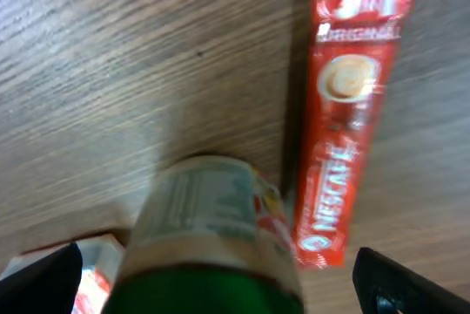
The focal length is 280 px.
Suppose a pointer is wrongly resting on the sachet seen at (346, 131) instead of the jar seen at (207, 235). To fix it, should it slide left or right in the picture?
Answer: left
From the camera's viewpoint, should the jar seen at (207, 235) be moved left or right to close the sideways gap to the sachet seen at (346, 131)?
Answer: right
